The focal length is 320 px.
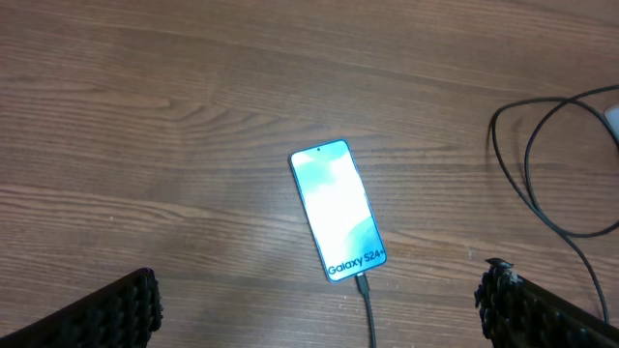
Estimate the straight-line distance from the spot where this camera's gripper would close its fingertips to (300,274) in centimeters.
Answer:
27.6

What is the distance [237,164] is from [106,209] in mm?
148

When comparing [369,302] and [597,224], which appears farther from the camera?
[597,224]

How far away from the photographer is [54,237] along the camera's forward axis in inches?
12.86

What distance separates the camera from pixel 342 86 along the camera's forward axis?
0.413 metres

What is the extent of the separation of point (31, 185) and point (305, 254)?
305 mm

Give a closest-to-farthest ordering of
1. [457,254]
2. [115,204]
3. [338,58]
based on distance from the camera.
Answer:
[115,204]
[457,254]
[338,58]

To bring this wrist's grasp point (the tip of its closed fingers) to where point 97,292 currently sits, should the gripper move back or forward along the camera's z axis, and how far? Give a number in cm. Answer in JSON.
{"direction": "back", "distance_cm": 2.2}

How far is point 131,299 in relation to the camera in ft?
0.258

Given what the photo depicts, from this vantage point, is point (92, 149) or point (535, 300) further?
point (92, 149)

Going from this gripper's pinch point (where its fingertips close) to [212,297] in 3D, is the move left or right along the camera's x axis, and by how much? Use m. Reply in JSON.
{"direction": "left", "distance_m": 0.105}

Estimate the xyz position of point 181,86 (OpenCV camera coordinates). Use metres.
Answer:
(-0.156, -0.106, 0.378)

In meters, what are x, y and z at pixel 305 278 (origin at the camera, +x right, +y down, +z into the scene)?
(-0.006, 0.119, 0.359)

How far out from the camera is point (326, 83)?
0.410m

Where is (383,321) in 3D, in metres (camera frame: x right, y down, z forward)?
(0.085, 0.171, 0.364)

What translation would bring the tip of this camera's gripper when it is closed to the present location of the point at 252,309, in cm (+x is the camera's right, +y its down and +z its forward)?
(-6.2, 11.5, 24.9)

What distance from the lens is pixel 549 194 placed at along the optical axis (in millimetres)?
432

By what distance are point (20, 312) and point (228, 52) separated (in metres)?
0.356

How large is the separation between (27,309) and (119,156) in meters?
0.175

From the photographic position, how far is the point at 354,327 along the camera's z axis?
1.173 ft

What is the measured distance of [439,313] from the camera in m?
0.376

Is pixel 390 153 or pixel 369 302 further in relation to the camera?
pixel 390 153

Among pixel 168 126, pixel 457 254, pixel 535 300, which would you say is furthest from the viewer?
pixel 457 254

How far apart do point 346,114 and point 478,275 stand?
263mm

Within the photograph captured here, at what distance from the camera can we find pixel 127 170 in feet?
1.148

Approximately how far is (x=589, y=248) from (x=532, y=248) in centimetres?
8.9

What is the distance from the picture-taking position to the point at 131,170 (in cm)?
35.1
